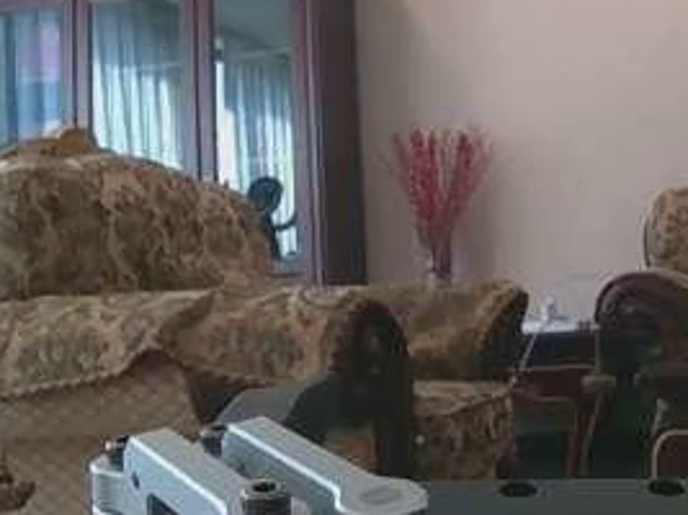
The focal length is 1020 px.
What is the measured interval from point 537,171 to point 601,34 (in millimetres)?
576

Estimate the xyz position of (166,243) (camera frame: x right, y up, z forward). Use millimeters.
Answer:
(-357, 33, 2188)

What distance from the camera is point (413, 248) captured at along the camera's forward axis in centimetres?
395.2

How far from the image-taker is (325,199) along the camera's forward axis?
371.7 cm

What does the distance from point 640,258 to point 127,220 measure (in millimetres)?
2088

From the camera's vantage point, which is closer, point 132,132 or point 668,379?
point 668,379

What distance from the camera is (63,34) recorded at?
4082 millimetres

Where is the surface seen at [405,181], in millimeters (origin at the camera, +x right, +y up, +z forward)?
(233, 282, 3771)

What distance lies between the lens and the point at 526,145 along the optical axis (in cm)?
380.0

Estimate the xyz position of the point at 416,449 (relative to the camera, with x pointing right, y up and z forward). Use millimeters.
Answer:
(126, -323, 1756)

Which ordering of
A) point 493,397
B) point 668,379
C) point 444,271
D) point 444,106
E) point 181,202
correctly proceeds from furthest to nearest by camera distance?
point 444,106
point 444,271
point 181,202
point 493,397
point 668,379

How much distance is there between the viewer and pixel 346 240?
3.850m

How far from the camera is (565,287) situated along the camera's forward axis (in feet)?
12.102

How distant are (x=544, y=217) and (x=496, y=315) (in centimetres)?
150.6

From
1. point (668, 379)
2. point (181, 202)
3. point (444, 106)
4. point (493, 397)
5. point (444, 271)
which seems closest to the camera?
point (668, 379)

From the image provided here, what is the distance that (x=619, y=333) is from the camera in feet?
9.151

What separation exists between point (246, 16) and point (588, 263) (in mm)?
1571

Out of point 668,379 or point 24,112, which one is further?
point 24,112

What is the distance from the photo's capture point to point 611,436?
9.756 feet

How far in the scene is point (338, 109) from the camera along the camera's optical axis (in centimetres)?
387.4

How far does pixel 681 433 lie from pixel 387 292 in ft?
3.529

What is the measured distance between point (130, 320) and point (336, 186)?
224.8cm

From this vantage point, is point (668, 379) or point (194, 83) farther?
point (194, 83)
